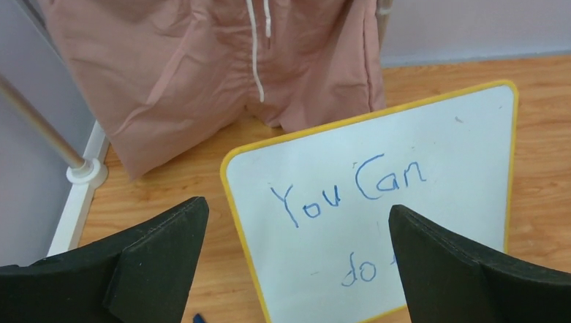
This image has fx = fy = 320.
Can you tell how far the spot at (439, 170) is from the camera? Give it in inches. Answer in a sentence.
Measured from the camera, the spot at (439, 170) is 14.2 in away.

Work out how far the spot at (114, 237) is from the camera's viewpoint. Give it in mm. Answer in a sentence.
The spot at (114, 237) lies at roughly 96 mm from the camera.

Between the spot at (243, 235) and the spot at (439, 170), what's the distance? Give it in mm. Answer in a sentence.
Between the spot at (243, 235) and the spot at (439, 170), the distance is 237 mm.

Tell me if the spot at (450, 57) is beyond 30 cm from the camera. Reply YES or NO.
YES

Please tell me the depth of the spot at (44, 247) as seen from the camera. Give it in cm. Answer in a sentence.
Relative to the camera, the spot at (44, 247) sits at a depth of 51.3 cm.

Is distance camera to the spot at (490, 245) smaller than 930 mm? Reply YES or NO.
YES

